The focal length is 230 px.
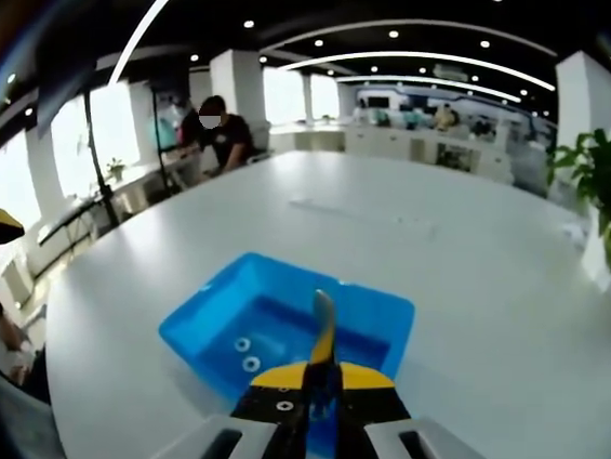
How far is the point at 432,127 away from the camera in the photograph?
3.489 meters

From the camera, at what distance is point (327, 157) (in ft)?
3.017

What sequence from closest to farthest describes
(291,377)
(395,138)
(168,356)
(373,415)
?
(373,415) → (291,377) → (168,356) → (395,138)

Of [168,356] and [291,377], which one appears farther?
[168,356]

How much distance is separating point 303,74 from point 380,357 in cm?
517.4

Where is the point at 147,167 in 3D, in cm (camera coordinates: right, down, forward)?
(-168.7, -70.1, 198.1)

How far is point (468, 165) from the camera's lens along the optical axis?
290.4 centimetres

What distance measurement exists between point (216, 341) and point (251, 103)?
11.938ft

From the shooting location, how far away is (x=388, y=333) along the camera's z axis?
16.4 cm

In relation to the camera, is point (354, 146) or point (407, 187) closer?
point (407, 187)

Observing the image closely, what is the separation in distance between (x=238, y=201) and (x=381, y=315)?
0.453 metres

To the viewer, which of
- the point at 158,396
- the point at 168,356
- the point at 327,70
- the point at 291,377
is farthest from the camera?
the point at 327,70

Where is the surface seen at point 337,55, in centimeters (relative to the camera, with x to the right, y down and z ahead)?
(50.8, -318.9, 329.2)

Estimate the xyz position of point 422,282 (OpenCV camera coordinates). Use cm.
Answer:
(13.9, 6.1, 24.4)

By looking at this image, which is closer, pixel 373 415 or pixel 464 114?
pixel 373 415

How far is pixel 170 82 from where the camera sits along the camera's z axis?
1249mm

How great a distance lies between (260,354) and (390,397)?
147 millimetres

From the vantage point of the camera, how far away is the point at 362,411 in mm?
55

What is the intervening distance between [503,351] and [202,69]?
4.483m

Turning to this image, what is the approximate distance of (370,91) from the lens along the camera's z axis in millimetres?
4322

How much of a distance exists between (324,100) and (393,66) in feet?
5.530

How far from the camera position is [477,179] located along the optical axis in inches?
25.47

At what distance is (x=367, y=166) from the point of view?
0.757 meters
